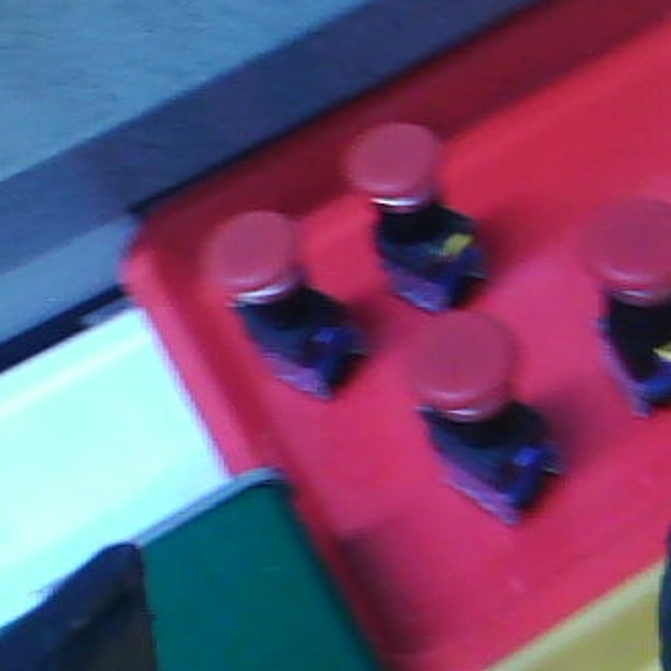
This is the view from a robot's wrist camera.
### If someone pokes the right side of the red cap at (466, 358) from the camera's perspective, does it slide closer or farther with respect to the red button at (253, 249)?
closer

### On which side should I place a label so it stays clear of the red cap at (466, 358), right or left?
left

